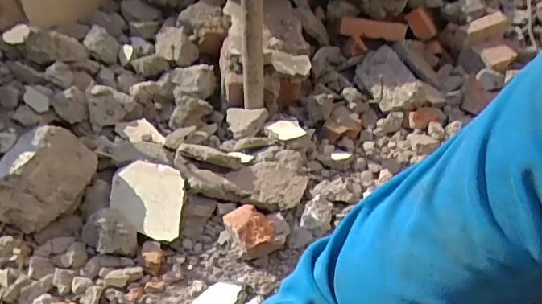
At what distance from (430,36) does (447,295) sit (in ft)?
4.236

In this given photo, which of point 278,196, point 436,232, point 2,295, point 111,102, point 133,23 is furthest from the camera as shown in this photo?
point 133,23

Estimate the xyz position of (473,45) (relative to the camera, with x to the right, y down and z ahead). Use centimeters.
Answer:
(56.3, -29.6, 135.3)

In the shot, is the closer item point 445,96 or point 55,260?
point 55,260

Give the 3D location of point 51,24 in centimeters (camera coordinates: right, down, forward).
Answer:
(-56.0, -32.6, 126.2)

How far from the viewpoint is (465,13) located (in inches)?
57.61

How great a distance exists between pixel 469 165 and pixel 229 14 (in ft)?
3.600

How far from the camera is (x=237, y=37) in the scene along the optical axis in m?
1.225

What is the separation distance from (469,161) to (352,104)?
0.893 metres

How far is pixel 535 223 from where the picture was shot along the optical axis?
9.42 inches

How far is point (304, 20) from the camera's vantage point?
1.357m

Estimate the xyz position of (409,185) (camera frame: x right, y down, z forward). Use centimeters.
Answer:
(8.4, 2.0, 29.4)

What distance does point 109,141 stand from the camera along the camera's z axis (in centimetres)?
102.0

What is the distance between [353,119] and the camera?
1122 millimetres

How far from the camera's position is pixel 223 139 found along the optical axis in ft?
3.539

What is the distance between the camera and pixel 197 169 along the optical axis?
92.9cm

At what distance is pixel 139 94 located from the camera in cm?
109.6

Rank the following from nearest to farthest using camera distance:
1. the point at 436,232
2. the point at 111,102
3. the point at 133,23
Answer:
the point at 436,232 → the point at 111,102 → the point at 133,23

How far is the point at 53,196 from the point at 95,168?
99 mm

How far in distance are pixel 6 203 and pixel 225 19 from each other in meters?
0.699

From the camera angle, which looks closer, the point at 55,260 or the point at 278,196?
the point at 55,260

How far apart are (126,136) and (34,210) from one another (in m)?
0.259
